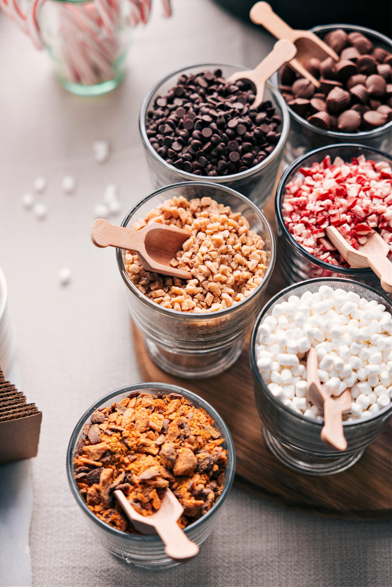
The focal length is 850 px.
[request] Hey, how wide's the glass tumbler seen at x=197, y=329?
Options: 7.5 cm | 5.1 cm
[reply] 7.5 cm
[request] 5 cm wide hole, the glass jar of chocolate chunk seen at x=150, y=465 pass or not
Options: No | Yes
[reply] No
[request] Need the glass tumbler seen at x=197, y=329's length.
Options: 18.7 cm | 10.8 cm | 55.5 cm | 32.2 cm
[reply] 10.8 cm
[request] The glass jar of dark chocolate chip seen at x=213, y=131 or the glass jar of chocolate chunk seen at x=150, y=465, which one's closer?
Options: the glass jar of chocolate chunk | the glass jar of dark chocolate chip
[reply] the glass jar of chocolate chunk
